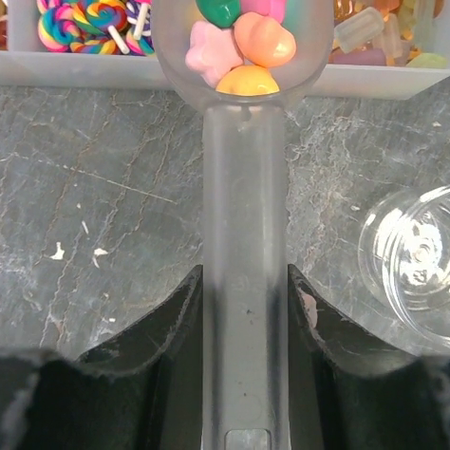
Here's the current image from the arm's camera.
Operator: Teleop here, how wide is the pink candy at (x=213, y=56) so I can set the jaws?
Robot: Around 0.7 in.
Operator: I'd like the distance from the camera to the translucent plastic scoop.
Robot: Around 4.4 in.
